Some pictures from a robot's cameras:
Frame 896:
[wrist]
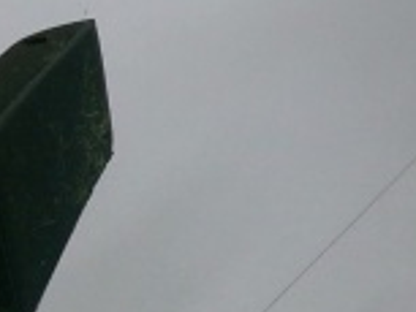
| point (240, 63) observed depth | 37.3 centimetres |
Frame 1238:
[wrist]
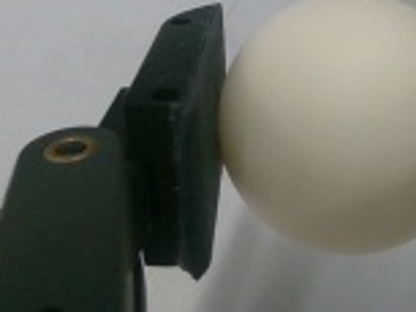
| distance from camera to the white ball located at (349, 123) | 6.6 centimetres |
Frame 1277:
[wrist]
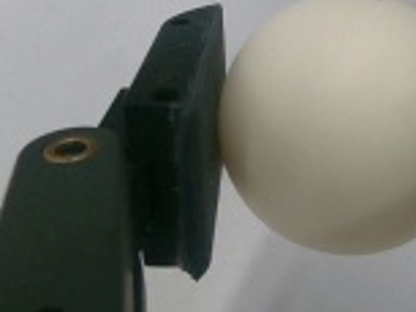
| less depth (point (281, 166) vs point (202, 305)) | point (281, 166) |
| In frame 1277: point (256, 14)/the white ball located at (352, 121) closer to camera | the white ball located at (352, 121) |
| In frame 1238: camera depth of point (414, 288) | 13.8 centimetres |
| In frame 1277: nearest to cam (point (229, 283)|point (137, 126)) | point (137, 126) |
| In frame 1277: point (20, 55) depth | 18.9 centimetres |
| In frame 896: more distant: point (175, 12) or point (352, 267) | point (175, 12) |
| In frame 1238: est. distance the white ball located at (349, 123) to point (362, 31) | 1.2 centimetres |
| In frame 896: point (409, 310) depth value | 27.6 centimetres |
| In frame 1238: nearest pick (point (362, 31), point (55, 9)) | point (362, 31) |
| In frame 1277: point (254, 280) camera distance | 15.6 centimetres |
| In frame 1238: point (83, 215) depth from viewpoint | 6.4 centimetres |
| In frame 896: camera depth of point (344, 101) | 36.2 centimetres |
